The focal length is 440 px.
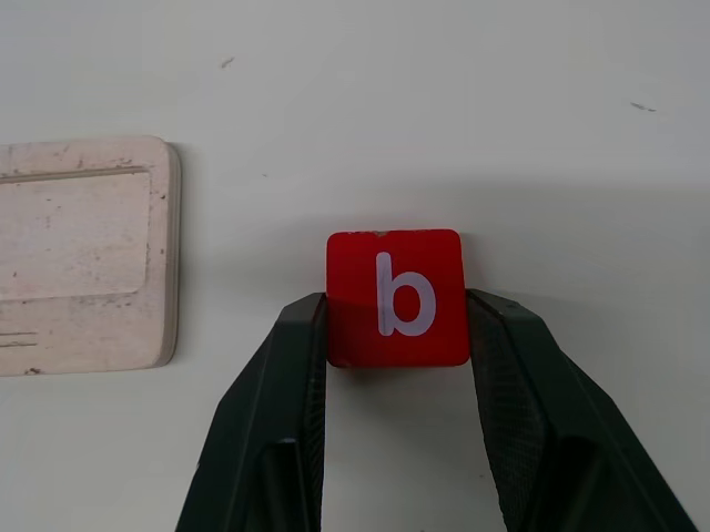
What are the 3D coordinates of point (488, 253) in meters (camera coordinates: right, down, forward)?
(0.035, -0.003, 0.110)

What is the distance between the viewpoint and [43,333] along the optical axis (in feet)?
0.345

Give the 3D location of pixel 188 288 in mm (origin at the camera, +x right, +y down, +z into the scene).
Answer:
(-41, 6, 111)

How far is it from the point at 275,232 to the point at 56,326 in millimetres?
58

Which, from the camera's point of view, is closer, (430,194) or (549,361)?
(549,361)

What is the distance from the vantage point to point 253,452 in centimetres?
5.7

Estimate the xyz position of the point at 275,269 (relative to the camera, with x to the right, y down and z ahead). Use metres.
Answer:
(-0.019, 0.001, 0.111)

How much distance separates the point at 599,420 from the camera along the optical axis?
60mm

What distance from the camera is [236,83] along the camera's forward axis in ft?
0.398

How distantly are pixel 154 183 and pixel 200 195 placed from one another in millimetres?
12

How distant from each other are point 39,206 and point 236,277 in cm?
5.6

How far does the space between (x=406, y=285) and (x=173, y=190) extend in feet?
0.214

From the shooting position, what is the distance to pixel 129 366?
0.337 ft

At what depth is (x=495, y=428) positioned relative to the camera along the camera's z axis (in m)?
0.078

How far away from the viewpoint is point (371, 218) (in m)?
0.113

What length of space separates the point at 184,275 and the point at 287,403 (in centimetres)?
6.2

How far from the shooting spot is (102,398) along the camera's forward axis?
0.349 ft

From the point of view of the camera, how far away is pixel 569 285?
10.7cm

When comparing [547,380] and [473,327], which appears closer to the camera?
[547,380]

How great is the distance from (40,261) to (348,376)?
0.273 feet
